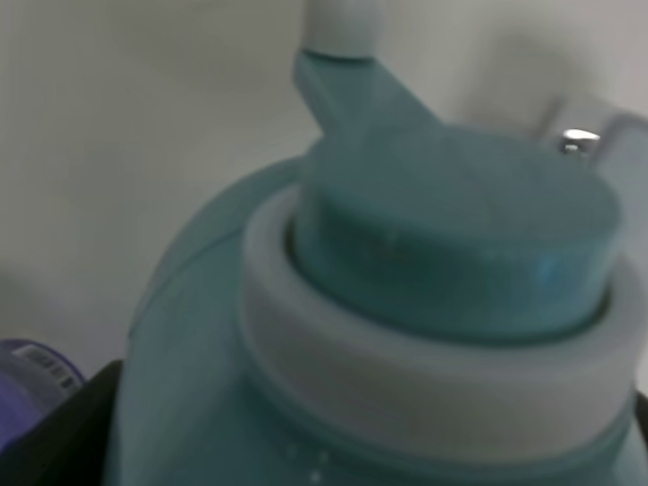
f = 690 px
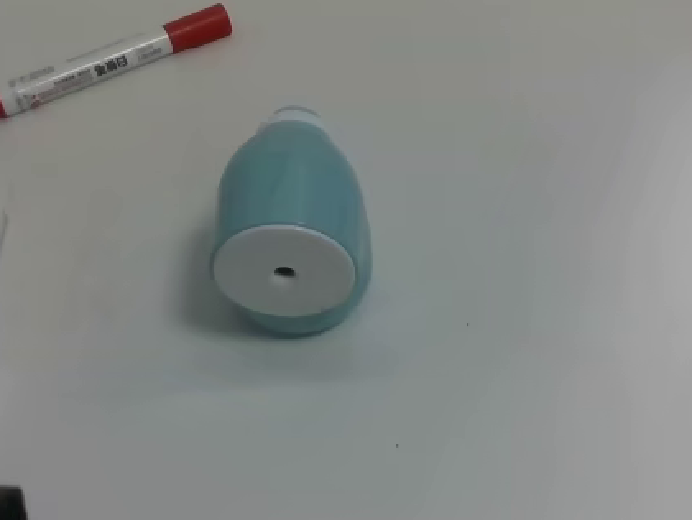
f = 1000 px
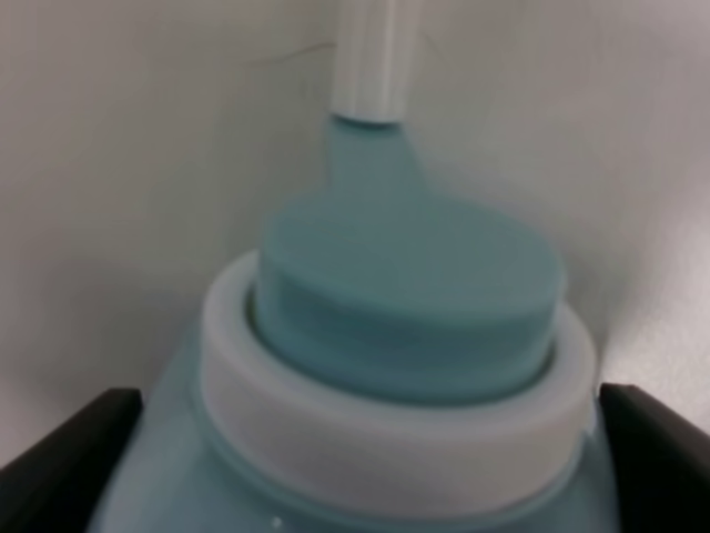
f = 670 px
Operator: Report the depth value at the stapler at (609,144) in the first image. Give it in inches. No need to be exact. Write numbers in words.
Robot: Ten inches
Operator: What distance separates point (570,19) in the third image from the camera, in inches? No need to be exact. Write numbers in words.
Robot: Four inches
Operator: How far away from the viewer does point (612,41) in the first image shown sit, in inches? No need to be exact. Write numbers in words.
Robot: Ten inches
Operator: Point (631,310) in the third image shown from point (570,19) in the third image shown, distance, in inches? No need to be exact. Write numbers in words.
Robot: Two inches
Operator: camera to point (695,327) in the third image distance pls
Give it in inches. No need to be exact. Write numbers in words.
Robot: Five inches
